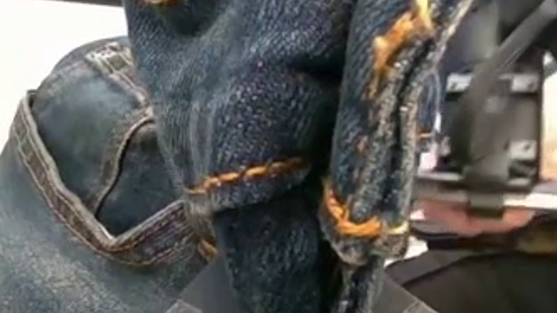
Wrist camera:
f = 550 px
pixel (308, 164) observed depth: 7 cm.
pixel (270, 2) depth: 8 cm.
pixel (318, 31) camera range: 7 cm.
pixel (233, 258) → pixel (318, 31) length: 3 cm.
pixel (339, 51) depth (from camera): 7 cm.
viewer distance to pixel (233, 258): 7 cm.
